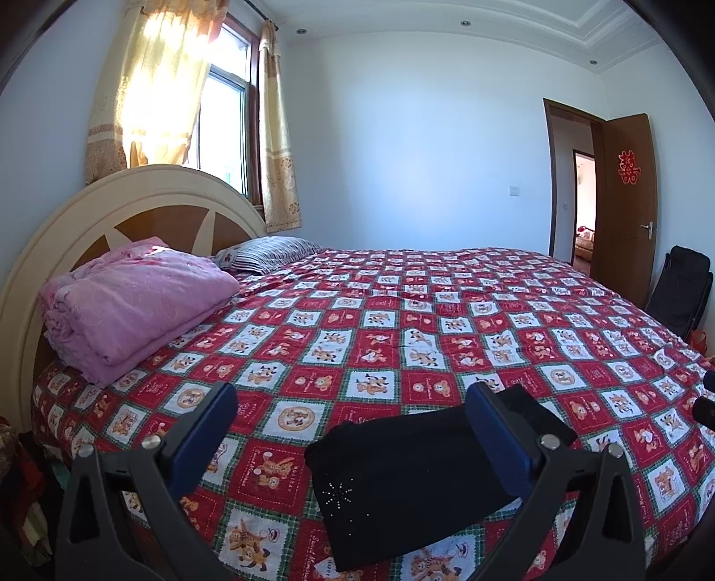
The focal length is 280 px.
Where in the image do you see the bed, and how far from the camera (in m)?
(447, 321), 0.653 m

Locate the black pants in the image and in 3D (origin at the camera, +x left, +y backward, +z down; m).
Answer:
(402, 473), at (-0.057, -0.249, 0.179)

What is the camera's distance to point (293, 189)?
181.3cm

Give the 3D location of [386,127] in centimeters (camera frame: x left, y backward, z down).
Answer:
(-33.0, -204.1, -157.6)

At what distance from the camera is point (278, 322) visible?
26.87 inches

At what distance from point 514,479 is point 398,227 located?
8.027 feet

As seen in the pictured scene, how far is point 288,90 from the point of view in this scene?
79.03 inches

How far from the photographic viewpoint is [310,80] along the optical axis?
6.389 feet

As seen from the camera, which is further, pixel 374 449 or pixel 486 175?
pixel 486 175

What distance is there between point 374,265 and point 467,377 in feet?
2.750

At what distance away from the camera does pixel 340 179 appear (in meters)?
2.286

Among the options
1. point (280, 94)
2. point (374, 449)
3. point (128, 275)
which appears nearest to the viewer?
point (374, 449)

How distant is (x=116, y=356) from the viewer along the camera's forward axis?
392mm

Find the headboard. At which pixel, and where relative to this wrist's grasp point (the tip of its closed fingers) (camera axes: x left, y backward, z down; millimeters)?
(147, 201), offset (793, -672, -443)

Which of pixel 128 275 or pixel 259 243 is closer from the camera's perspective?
pixel 128 275

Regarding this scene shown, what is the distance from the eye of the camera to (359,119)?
2048 millimetres

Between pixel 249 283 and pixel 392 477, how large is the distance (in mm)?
927

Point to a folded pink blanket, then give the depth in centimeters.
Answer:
(134,304), 46.1 centimeters

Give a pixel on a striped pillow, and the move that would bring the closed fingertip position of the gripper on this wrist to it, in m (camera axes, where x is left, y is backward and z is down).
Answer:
(268, 252), offset (0.384, -1.126, -0.286)

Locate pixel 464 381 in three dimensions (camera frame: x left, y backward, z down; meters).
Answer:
(-0.198, -0.427, 0.130)

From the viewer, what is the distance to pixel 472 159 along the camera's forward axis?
2.004 meters

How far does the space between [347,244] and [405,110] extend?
4.549 ft
